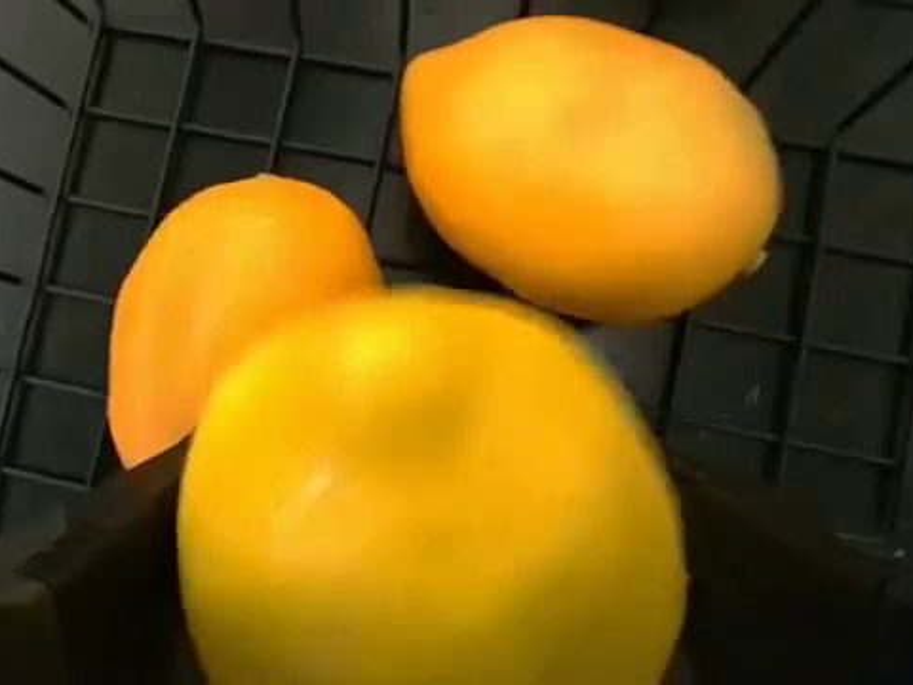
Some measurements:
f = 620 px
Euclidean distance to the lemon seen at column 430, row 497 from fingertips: 0.041m.
